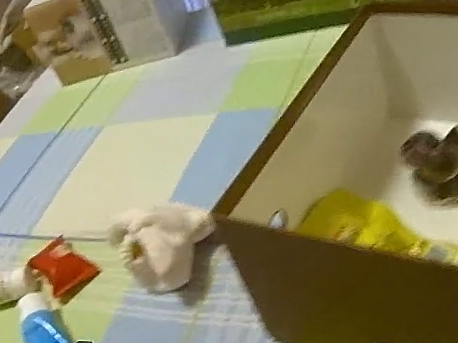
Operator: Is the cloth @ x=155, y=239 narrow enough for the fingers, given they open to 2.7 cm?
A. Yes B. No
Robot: B. No
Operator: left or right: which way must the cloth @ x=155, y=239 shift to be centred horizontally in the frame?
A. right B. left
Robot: A. right
